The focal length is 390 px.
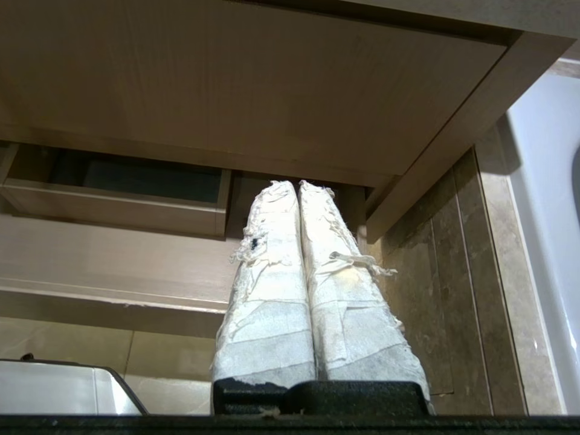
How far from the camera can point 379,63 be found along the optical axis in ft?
1.445

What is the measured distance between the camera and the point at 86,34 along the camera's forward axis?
40.5 centimetres

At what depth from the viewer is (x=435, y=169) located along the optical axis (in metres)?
0.631

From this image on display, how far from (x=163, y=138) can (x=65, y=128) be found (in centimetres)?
14.6

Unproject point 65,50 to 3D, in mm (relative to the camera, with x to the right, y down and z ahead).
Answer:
(-256, -191, 424)

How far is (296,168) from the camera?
2.134 ft

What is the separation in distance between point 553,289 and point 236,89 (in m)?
0.477

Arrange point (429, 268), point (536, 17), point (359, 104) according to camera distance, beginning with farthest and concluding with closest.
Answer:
point (429, 268) > point (359, 104) > point (536, 17)

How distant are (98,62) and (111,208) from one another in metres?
0.320

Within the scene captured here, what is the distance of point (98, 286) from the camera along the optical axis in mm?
696

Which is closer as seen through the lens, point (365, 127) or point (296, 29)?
point (296, 29)

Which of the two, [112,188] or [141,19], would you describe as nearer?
[141,19]

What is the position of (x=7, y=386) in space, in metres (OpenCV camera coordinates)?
(-0.473, 0.283, 0.613)

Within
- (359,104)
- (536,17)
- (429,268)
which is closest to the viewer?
(536,17)

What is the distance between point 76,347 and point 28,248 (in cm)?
27.4

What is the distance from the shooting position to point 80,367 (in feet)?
2.146

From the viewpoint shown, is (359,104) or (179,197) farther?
(179,197)

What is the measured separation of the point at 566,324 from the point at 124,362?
826 millimetres

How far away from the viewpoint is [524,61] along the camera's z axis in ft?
1.441

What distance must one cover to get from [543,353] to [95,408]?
0.671 meters

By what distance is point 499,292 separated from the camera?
1.704ft

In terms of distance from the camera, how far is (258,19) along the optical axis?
0.388 metres

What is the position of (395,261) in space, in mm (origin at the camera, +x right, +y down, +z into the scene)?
(215, 91, 817)
